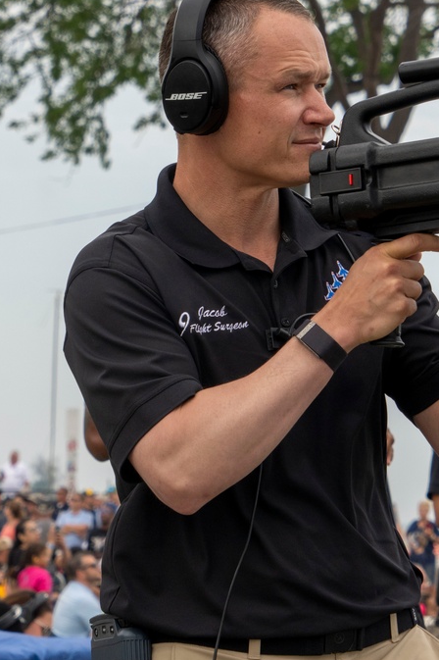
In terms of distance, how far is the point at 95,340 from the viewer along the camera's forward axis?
7.73 ft

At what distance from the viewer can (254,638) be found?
7.52 feet

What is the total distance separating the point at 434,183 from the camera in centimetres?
227

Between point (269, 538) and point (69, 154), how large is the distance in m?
13.2

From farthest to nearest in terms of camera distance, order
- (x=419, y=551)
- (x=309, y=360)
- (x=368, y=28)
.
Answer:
(x=419, y=551) → (x=368, y=28) → (x=309, y=360)

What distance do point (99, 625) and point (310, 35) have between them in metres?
1.08

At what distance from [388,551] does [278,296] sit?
480mm

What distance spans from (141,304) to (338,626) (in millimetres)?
614

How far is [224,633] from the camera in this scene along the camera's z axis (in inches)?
90.2

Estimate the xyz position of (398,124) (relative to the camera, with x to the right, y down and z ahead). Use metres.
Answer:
(1.59, -1.82, 12.86)

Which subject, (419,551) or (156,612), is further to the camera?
(419,551)

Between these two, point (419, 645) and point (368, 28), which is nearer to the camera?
point (419, 645)

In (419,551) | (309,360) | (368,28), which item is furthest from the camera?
(419,551)

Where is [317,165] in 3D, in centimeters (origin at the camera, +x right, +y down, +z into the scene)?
(16, -27, 240)

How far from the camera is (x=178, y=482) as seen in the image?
7.17 ft

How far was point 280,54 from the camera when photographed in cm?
252

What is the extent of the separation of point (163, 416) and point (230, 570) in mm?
297

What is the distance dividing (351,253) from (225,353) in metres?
0.40

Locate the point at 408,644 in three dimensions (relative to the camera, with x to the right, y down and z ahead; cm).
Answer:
(32, 54, 243)

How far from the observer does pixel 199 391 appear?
7.36 ft

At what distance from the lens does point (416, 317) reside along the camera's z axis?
2.68 m

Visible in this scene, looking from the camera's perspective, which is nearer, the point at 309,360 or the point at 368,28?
the point at 309,360

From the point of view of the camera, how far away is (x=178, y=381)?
7.38ft
